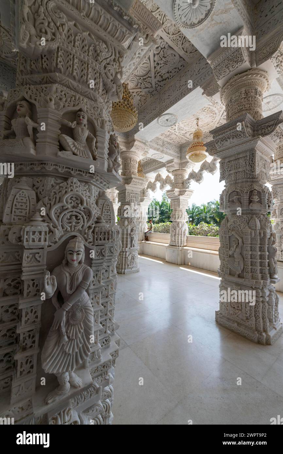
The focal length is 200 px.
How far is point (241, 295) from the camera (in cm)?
205.7
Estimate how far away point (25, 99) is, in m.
1.046
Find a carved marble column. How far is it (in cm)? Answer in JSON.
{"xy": [129, 209], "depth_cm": 442.7}
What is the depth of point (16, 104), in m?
1.044
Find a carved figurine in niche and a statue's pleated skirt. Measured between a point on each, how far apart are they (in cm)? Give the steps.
Carved figurine in niche: pixel (68, 319), depth ≈ 96.8 cm
Statue's pleated skirt: pixel (69, 340), depth ≈ 96.0 cm
Difference in the image plane ≈ 9.6 cm
Depth difference = 96.8 - 96.0 = 0.8 cm
Distance = √(difference in the image plane² + depth difference²) = √(9.6² + 0.8²) = 9.6 cm
